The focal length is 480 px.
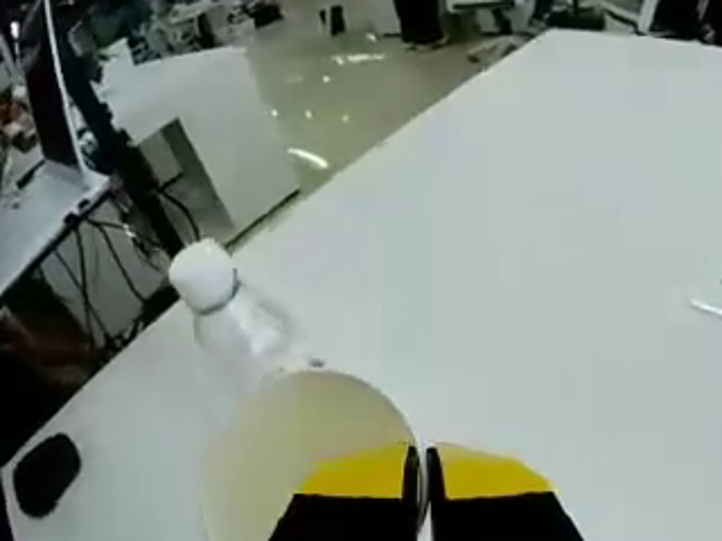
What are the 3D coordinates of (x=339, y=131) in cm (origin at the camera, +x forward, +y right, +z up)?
(269.2, -13.5, 80.4)

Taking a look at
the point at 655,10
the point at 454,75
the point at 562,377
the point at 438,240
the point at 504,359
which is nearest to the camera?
the point at 562,377

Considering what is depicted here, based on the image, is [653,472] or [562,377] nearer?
[653,472]

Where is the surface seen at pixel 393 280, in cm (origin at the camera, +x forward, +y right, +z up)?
(44.7, 3.1, -0.9)

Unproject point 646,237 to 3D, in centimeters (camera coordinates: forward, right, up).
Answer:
(37.4, 25.6, 2.7)

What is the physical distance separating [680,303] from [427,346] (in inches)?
8.17

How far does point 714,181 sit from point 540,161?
0.669ft

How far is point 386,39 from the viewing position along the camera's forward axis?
12.920 feet

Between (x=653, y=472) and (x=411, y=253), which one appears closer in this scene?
(x=653, y=472)

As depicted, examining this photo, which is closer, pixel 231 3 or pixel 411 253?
pixel 411 253

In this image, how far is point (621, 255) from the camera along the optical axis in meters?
0.370

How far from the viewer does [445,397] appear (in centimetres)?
33.5

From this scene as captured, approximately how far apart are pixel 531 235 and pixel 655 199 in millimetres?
136

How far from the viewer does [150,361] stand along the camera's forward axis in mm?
477

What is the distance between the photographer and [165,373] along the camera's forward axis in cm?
45.6

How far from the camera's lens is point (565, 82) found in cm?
64.9

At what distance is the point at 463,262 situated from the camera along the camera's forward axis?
43.3 centimetres

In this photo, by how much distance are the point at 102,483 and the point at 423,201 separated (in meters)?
0.450

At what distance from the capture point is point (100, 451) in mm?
399

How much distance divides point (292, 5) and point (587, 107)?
5.272m

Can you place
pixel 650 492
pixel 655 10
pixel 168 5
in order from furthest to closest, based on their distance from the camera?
1. pixel 168 5
2. pixel 655 10
3. pixel 650 492

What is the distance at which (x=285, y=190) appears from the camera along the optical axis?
221.5cm

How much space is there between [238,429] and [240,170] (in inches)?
79.10
